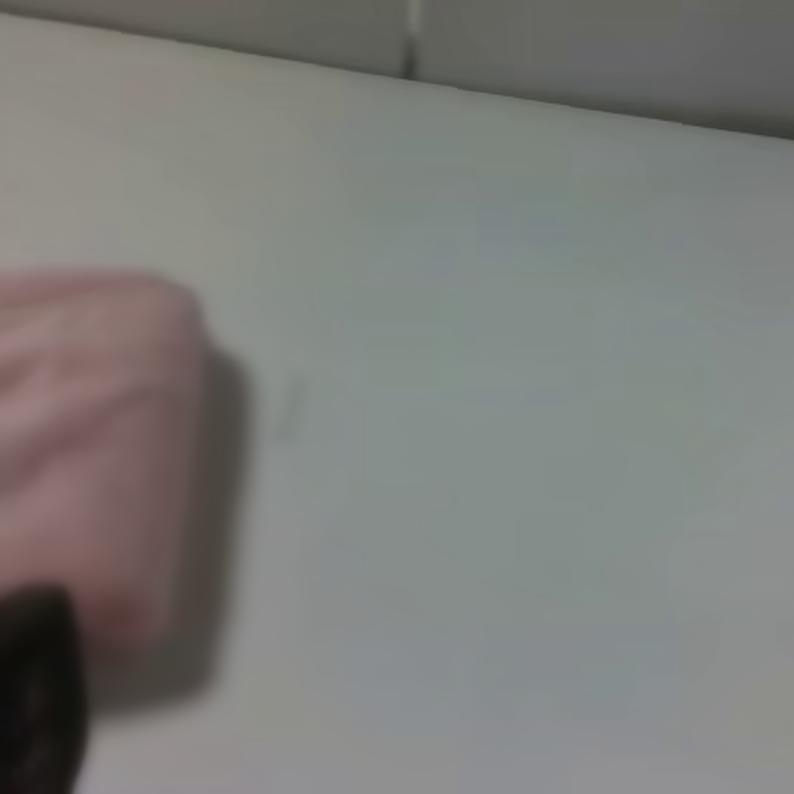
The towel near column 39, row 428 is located 29.2 centimetres from the end effector's fingertips.
